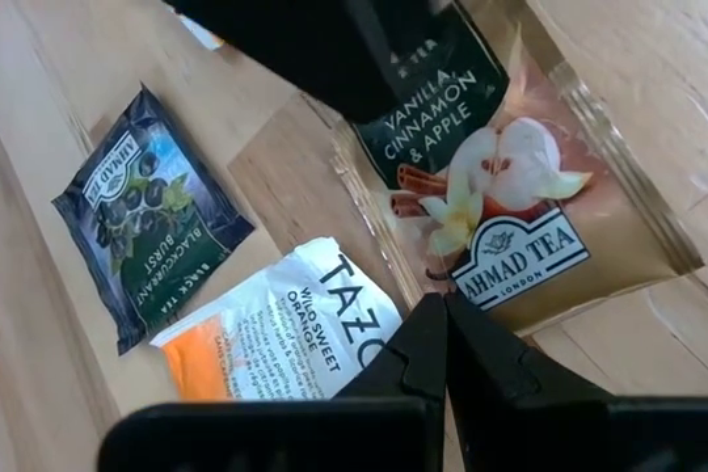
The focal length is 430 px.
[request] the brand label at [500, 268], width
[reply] About 19 millimetres.
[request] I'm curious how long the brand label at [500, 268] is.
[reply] About 31 millimetres.
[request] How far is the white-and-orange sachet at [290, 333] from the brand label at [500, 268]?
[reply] About 61 millimetres.
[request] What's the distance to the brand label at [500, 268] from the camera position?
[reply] About 106 millimetres.
